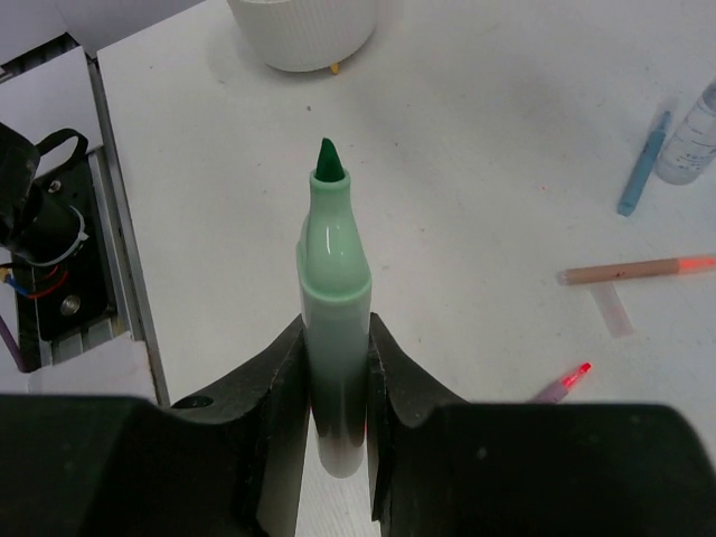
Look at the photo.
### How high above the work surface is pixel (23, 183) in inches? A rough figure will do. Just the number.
4

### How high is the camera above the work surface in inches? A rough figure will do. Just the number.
13

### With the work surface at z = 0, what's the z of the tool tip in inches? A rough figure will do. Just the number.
7

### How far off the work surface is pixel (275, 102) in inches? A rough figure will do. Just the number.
0

